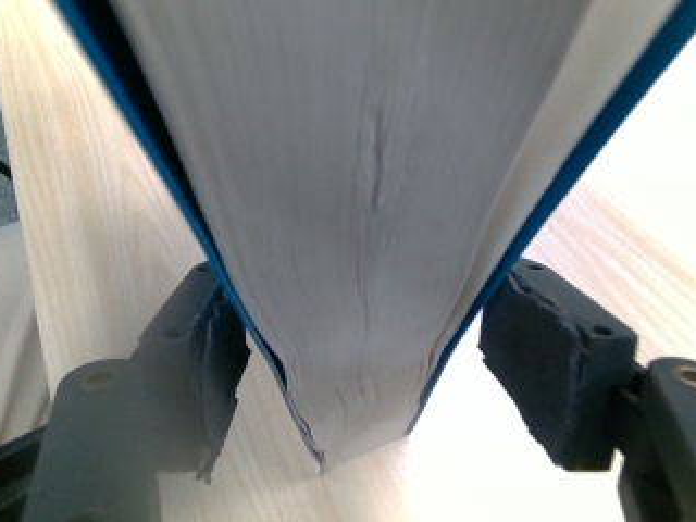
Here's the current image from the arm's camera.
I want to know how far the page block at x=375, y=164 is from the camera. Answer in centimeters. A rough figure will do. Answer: 5cm
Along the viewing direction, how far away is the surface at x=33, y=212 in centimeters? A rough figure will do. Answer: 30cm
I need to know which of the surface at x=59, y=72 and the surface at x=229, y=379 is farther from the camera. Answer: The surface at x=59, y=72
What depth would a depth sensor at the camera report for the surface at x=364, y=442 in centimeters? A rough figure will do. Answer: 20cm
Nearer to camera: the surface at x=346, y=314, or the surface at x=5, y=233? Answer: The surface at x=346, y=314
